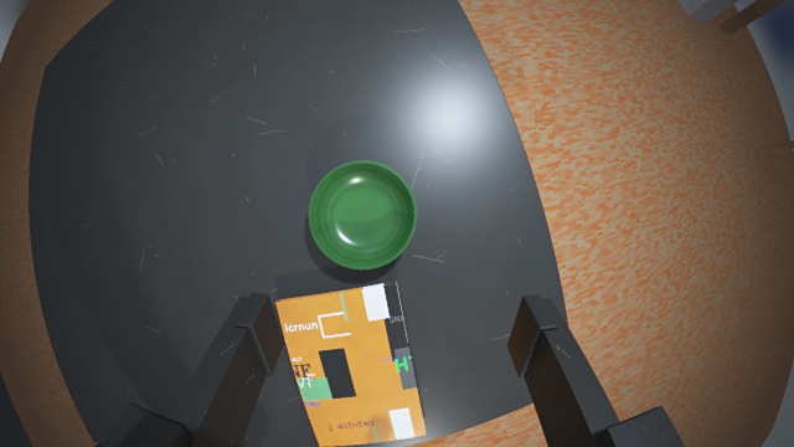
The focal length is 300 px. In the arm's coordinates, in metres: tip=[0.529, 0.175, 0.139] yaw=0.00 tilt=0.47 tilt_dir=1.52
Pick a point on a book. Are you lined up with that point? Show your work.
Book: at (354, 365)
Where the gripper would land: (391, 267)
Offset right in the image ≈ -0.037 m
Offset up in the image ≈ -0.099 m
Image right, in the arm's axes = (cos(yaw), sin(yaw)) = (cos(0.00), sin(0.00)) = (1.000, 0.000)
Image up, in the arm's axes = (-sin(yaw), cos(yaw)) = (0.000, 1.000)
Move = offset right * image right + offset up * image up = -0.037 * (1.000, 0.000) + (-0.099) * (0.000, 1.000) = (-0.037, -0.099) m
Goal = tip + move = (0.529, 0.175) + (-0.037, -0.099) = (0.492, 0.076) m
Length of the move = sqrt((-0.037)^2 + (-0.099)^2) = 0.106 m
Lined up (within 0.02 m)? 0.106 >= 0.02, so no
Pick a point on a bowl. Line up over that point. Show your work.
Bowl: at (362, 215)
Where the gripper would land: (391, 267)
Offset right in the image ≈ -0.028 m
Offset up in the image ≈ 0.052 m
Image right, in the arm's axes = (cos(yaw), sin(yaw)) = (cos(0.00), sin(0.00)) = (1.000, 0.000)
Image up, in the arm's axes = (-sin(yaw), cos(yaw)) = (0.000, 1.000)
Move = offset right * image right + offset up * image up = -0.028 * (1.000, 0.000) + 0.052 * (0.000, 1.000) = (-0.028, 0.052) m
Goal = tip + move = (0.529, 0.175) + (-0.028, 0.052) = (0.501, 0.227) m
Length of the move = sqrt((-0.028)^2 + 0.052^2) = 0.059 m
Lined up before the move (within 0.02 m)? 0.059 >= 0.02, so no
